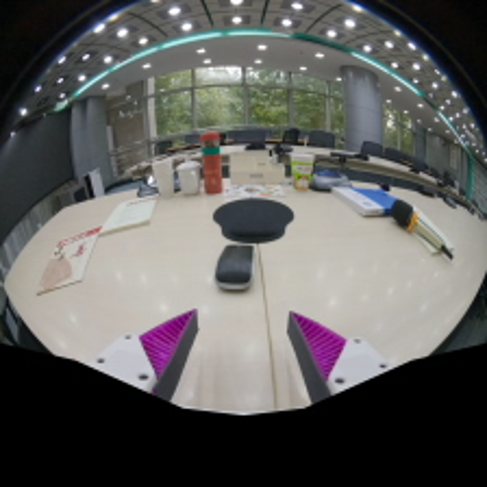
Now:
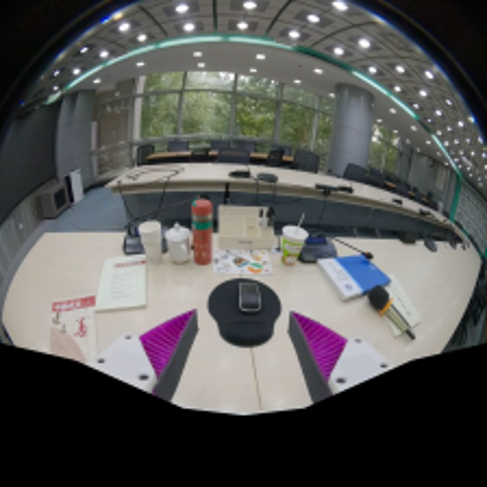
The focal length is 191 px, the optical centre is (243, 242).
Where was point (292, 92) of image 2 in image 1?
[302, 82]
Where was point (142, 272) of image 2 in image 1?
[152, 203]
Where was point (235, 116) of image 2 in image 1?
[250, 111]
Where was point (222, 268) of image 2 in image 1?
[233, 194]
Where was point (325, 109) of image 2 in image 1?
[335, 94]
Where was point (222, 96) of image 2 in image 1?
[234, 92]
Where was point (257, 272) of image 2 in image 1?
[268, 195]
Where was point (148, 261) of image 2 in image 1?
[160, 198]
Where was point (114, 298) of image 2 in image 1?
[119, 222]
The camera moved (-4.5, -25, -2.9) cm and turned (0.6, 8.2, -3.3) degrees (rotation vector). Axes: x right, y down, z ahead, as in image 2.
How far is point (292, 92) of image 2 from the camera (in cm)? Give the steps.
Match in image 1: (302, 82)
Lens distortion: too large to triangulate
Estimated depth: about 398.4 cm
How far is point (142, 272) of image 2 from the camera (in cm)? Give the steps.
Match in image 1: (152, 203)
Lens distortion: too large to triangulate
Estimated depth: about 57.2 cm
